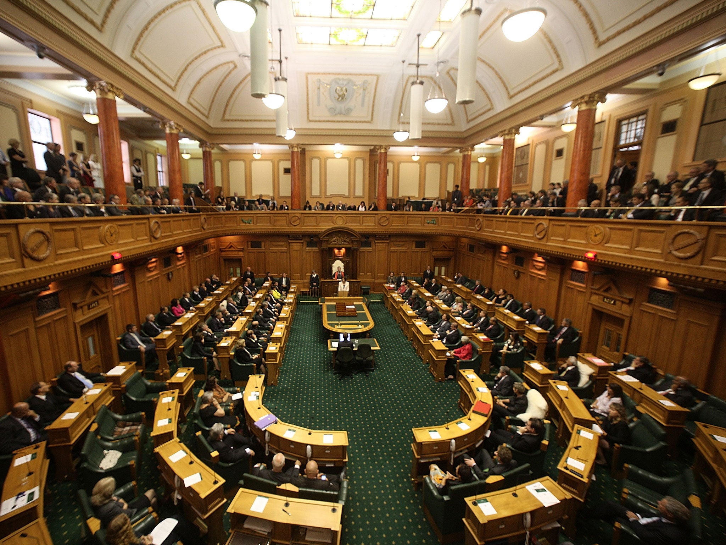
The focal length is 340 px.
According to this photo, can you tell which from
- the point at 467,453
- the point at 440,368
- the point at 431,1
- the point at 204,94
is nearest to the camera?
the point at 467,453

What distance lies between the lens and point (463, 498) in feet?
15.2

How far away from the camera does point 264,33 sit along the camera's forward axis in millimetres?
6375

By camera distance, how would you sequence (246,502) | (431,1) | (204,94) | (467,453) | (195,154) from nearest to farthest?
1. (246,502)
2. (467,453)
3. (431,1)
4. (204,94)
5. (195,154)

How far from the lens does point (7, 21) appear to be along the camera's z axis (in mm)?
6066

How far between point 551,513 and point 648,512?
1.39 meters

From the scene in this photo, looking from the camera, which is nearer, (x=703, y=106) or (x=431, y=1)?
(x=703, y=106)

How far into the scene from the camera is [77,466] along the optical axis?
5703 millimetres

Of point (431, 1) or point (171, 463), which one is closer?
point (171, 463)

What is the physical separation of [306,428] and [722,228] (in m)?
8.15

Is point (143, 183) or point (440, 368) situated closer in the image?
point (440, 368)

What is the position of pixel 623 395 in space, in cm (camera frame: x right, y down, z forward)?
(521, 247, 678)

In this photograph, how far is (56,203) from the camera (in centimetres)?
606

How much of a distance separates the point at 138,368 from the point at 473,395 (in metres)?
8.43

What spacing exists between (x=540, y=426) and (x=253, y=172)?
2051 cm

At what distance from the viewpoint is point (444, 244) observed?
18859mm

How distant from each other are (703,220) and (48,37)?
13.3 m

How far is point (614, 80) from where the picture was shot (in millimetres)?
9023

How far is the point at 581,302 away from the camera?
388 inches

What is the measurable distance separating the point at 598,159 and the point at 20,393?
17.7 m

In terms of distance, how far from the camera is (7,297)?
5.77 m

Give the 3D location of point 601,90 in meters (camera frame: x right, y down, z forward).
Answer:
(6.73, -5.15, 9.57)

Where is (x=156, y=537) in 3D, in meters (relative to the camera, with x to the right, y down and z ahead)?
(-2.45, 3.13, 4.01)
